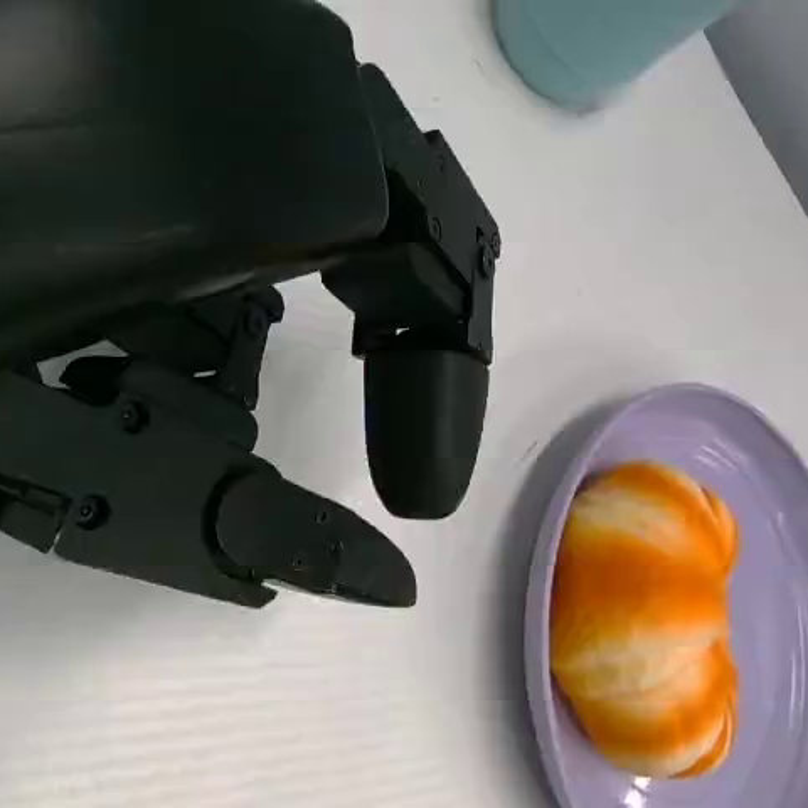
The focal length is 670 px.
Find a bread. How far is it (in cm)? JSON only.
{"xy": [642, 660], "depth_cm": 19.8}
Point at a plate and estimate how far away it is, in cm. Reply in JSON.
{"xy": [798, 756], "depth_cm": 27.7}
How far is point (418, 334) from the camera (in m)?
0.13
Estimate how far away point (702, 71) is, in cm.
37.3
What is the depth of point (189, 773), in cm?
16.5
